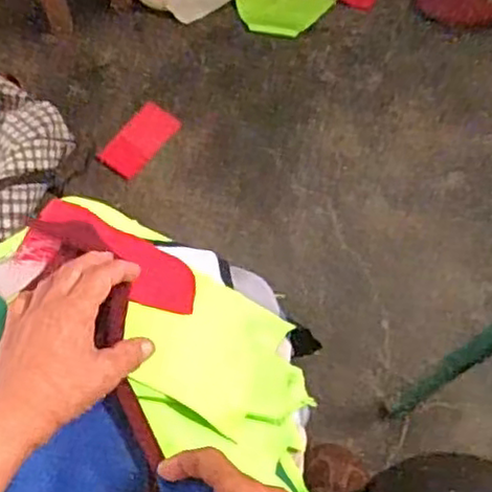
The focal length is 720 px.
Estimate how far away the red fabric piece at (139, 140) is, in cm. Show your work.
Edge pixels: (167, 111), (112, 170)
True size ≈ 12.4 cm
Size in pixels = √((167 − 112)² + (170 − 111)²) = 81 px
Depth = focal length × true size ÷ size in pixels = 720 × 12.4 ÷ 81 = 110.2 cm
